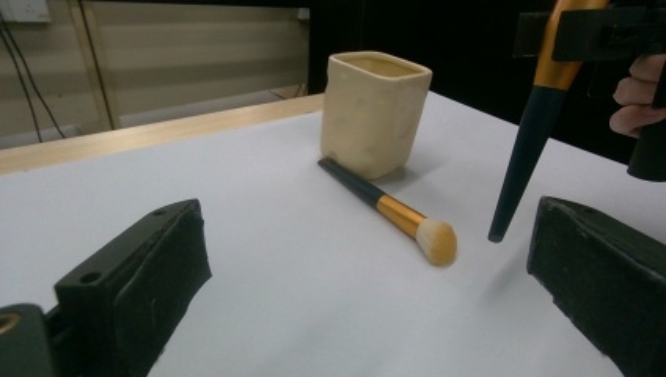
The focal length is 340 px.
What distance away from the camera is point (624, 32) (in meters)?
0.161

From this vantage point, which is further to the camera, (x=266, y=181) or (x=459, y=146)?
(x=459, y=146)

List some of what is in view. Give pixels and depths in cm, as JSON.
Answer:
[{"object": "makeup brush", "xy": [393, 212], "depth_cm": 29.1}]

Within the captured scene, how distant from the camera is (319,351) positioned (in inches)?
7.66

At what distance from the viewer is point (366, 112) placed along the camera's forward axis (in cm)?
30.4

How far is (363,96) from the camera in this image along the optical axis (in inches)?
11.83

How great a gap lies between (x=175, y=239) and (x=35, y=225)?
9.67 inches

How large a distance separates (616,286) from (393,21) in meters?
1.155

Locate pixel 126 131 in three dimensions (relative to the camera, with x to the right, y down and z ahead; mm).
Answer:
(-253, -70, 416)

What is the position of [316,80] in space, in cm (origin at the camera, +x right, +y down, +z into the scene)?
(-6.1, -42.9, 135.9)

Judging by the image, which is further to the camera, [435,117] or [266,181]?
[435,117]

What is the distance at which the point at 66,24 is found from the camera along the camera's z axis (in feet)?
3.528

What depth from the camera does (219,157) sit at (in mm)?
354

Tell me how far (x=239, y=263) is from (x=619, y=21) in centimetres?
25.4

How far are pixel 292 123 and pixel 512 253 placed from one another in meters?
0.294

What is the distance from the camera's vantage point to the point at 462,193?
356 mm

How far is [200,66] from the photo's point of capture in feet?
4.666

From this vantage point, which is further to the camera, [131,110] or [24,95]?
[131,110]
